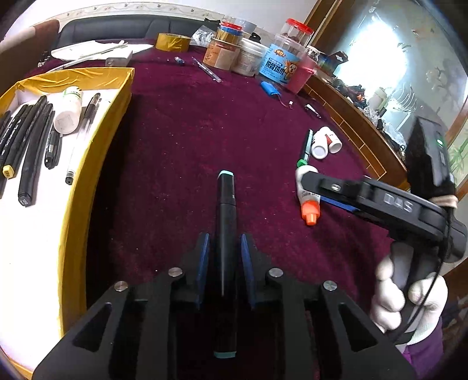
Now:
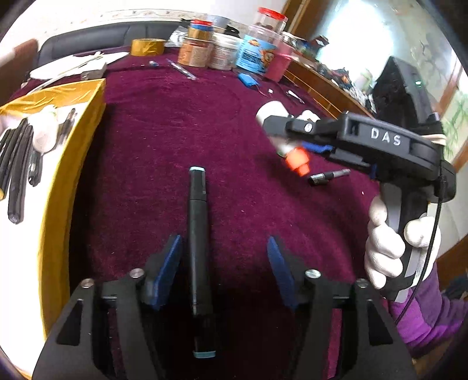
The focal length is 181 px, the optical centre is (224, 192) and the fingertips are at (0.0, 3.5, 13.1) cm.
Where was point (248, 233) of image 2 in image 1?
[271, 241]
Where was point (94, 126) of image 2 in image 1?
[120, 115]
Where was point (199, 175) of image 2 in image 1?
[229, 179]
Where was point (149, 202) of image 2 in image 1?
[176, 201]
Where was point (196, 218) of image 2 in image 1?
[226, 221]
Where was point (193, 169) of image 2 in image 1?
[223, 173]
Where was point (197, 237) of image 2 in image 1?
[226, 240]
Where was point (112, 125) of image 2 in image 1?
[137, 117]
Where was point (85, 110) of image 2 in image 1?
[116, 97]
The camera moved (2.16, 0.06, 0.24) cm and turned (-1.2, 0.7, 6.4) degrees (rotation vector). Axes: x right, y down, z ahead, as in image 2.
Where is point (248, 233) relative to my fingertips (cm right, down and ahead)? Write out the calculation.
Same point in image 1: (271, 241)
Lens distortion: too large to triangulate
Depth by eye ≈ 14.5 cm
Right of the camera = (x - centre x) * depth / focal length = (248 - 224) * 14.5 / 181 = 1.9 cm
Down from the camera = (y - centre y) * depth / focal length = (233 - 192) * 14.5 / 181 = 3.3 cm
Offset = (right, down, depth) - fingertips = (1.9, 3.3, 14.5) - (0.0, 3.5, 13.1) = (1.9, -0.2, 1.4) cm
If I closed now, would that point be between the fingertips? maybe
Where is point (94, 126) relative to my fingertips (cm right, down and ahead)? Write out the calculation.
Same point in image 1: (120, 115)
Lens distortion: too large to triangulate
Depth by eye ≈ 14.5 cm
Right of the camera ≈ -13.9 cm
Down from the camera ≈ -6.9 cm
Offset = (right, down, depth) - fingertips = (-13.9, -6.9, 14.5) - (0.0, 3.5, 13.1) = (-13.9, -10.4, 1.4) cm
If I closed now, would that point be between the fingertips? no
